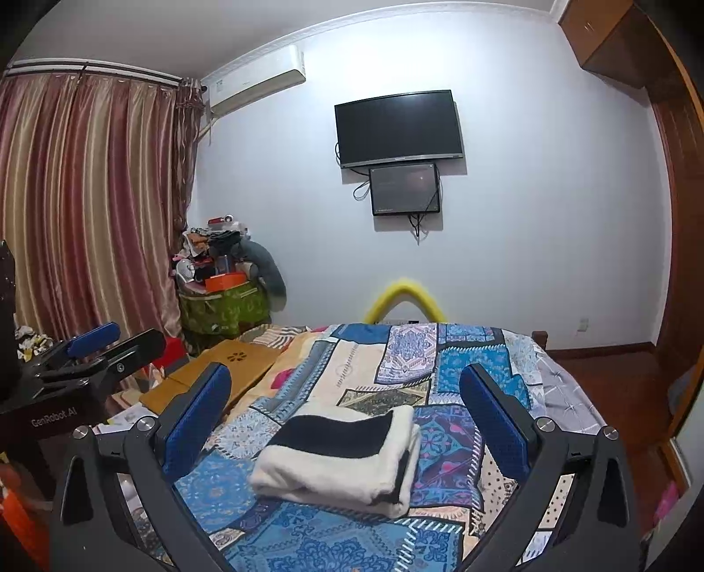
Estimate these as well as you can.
Question: Depth-wise, which is further back, the spot at (372,87) or the spot at (269,507)?
Answer: The spot at (372,87)

Question: How far away from the viewer does the spot at (430,177) sit?
Answer: 136cm

Question: Would you say the spot at (265,335) lies more than 270cm from where the camera is? (yes/no)
Answer: No

Question: Estimate how far from the lens the spot at (159,219) is.
Answer: 164cm

